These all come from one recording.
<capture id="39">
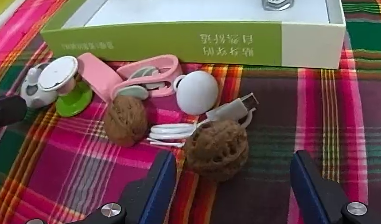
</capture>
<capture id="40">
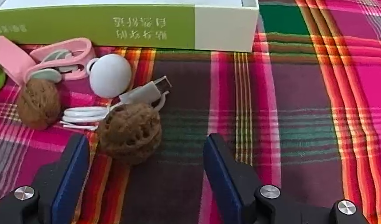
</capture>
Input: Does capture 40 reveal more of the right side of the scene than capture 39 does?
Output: Yes
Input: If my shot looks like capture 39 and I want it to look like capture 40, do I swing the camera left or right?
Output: Right
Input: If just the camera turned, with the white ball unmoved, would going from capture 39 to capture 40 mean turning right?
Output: Yes
